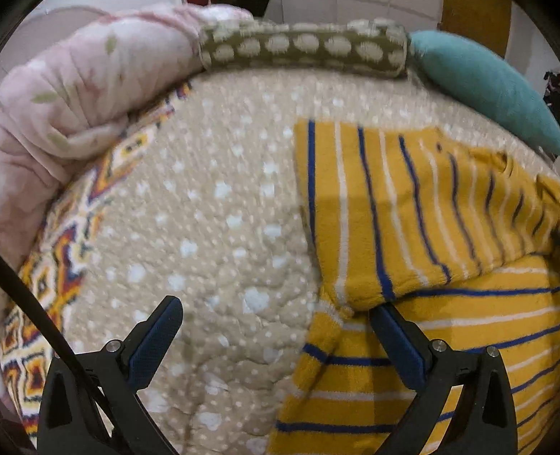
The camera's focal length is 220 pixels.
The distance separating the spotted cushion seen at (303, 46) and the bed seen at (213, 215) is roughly 33 centimetres.
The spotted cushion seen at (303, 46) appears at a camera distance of 28 centimetres.
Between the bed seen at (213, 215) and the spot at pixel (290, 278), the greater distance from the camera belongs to the bed seen at (213, 215).
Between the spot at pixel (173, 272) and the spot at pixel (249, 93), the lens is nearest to the spot at pixel (173, 272).
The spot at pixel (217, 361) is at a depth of 11 centimetres.
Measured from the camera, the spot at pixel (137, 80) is 25 centimetres away.
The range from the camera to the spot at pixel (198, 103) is 28 centimetres.
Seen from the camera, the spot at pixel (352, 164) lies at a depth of 15 centimetres.
